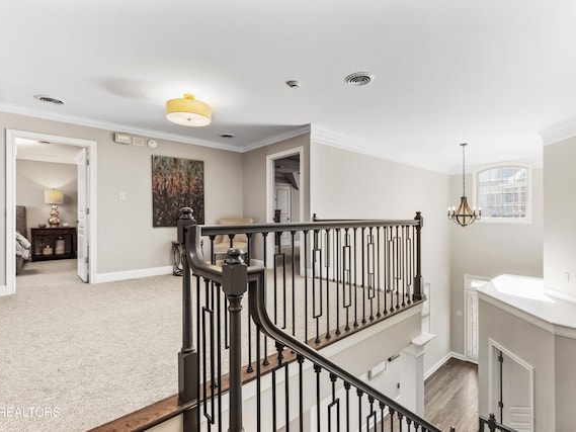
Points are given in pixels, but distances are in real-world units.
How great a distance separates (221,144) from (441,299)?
655cm

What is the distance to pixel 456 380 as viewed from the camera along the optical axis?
6.87 meters

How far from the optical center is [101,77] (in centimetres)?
292

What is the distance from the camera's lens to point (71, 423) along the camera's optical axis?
1439 millimetres

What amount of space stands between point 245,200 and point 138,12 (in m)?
3.97

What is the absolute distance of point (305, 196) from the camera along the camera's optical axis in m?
4.54

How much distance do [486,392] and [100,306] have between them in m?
5.41

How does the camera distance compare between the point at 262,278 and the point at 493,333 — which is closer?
the point at 262,278

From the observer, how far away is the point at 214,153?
18.1 ft

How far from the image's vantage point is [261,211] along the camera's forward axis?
546 centimetres

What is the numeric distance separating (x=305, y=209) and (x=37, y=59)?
330cm

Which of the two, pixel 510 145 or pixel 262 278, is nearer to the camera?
pixel 262 278

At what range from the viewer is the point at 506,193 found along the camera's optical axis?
7.17m

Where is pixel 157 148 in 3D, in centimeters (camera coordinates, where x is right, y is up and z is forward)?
(-208, 108, 488)

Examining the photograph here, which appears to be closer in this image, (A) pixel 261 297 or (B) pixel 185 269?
(A) pixel 261 297

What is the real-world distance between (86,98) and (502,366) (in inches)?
260

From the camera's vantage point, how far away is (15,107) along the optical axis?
146 inches

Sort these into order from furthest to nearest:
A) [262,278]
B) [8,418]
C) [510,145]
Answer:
[510,145]
[8,418]
[262,278]

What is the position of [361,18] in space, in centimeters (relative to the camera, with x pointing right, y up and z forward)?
(50, 135, 206)

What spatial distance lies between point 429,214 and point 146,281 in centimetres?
624

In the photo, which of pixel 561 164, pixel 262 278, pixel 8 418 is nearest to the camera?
pixel 262 278

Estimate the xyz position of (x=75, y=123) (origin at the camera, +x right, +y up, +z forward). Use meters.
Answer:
(-2.89, 1.25, 4.17)

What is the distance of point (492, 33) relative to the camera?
2.20m
